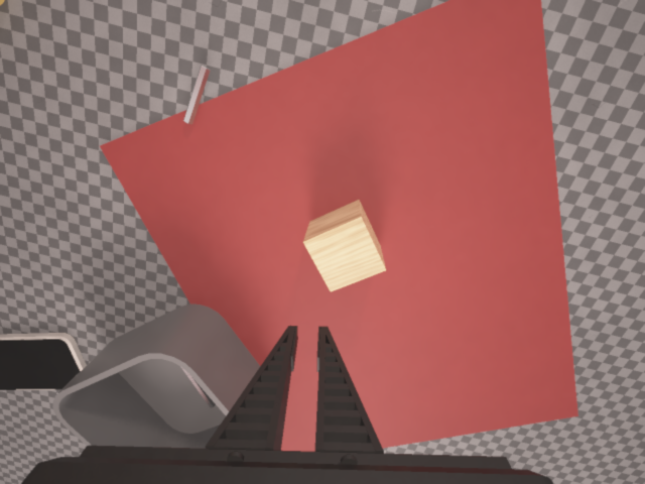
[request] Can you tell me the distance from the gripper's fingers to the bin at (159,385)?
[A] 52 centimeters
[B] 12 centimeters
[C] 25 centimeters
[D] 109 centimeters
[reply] [C]
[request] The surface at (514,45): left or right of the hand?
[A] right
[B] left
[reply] [A]
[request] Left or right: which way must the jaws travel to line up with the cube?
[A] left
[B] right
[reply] [B]
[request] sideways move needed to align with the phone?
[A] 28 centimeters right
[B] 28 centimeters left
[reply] [B]
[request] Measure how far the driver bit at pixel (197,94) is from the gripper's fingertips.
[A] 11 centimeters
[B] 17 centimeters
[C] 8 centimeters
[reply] [B]
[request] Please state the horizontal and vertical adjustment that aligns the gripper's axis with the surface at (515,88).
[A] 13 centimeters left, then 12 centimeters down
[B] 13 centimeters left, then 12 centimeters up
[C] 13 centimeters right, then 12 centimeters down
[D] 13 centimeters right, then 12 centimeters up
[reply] [D]
